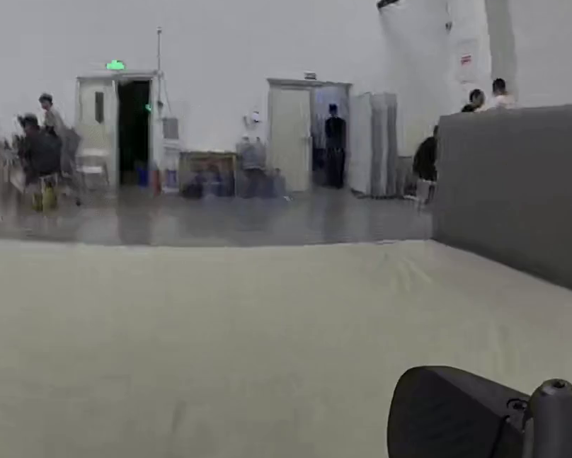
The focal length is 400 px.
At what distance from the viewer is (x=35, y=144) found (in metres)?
3.97

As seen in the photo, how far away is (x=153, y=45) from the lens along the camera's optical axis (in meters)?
6.38

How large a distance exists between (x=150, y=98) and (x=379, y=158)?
4.17 metres

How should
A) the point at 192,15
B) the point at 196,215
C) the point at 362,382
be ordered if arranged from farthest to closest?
the point at 192,15, the point at 196,215, the point at 362,382

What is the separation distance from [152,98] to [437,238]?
6187 mm

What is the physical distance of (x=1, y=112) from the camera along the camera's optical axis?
5759mm

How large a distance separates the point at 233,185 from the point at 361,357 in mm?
6120

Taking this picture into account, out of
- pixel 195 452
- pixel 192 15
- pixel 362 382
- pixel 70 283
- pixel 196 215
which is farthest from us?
pixel 192 15

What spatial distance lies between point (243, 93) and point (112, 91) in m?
2.39

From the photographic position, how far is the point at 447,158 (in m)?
1.55

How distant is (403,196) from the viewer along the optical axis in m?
7.34

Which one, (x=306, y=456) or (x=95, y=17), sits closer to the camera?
(x=306, y=456)

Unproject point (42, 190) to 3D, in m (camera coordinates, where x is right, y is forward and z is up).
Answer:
(-2.919, 4.222, 0.425)

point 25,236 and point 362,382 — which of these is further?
point 25,236

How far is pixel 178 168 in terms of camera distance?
6619mm

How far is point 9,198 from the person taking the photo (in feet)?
13.94

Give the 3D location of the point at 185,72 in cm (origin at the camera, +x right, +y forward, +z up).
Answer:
(-170.0, 665.3, 279.3)

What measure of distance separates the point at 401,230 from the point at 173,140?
4.13 metres

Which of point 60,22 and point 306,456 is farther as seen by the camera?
point 60,22

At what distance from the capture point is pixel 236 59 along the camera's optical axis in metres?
6.88

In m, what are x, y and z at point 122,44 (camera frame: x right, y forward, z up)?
(-2.778, 6.211, 3.289)

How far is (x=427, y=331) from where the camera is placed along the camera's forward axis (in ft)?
2.76

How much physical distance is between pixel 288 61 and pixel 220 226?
422.4 centimetres
